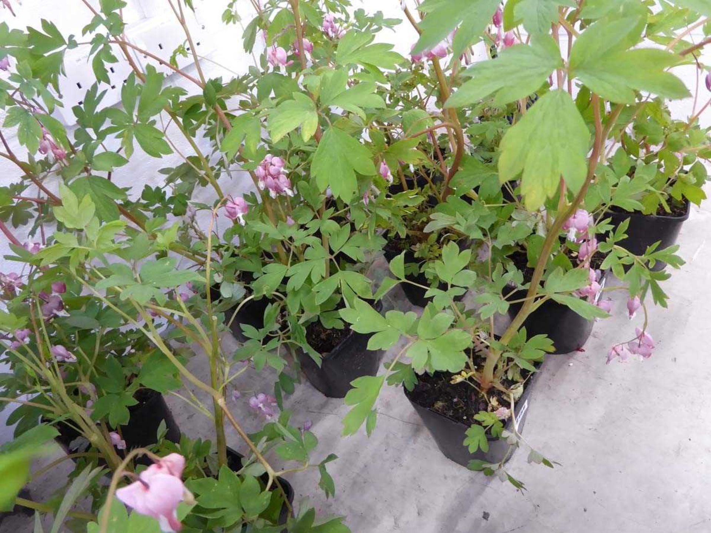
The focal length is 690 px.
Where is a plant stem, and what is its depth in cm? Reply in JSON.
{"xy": [550, 247], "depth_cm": 67.2}
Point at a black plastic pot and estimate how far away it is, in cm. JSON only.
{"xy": [457, 430], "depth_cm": 83.5}
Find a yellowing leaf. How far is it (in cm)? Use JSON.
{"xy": [545, 148], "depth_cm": 48.8}
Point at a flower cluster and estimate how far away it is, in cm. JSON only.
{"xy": [581, 234], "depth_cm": 75.6}
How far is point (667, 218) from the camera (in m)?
1.017
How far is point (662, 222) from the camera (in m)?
1.026
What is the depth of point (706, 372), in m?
0.955
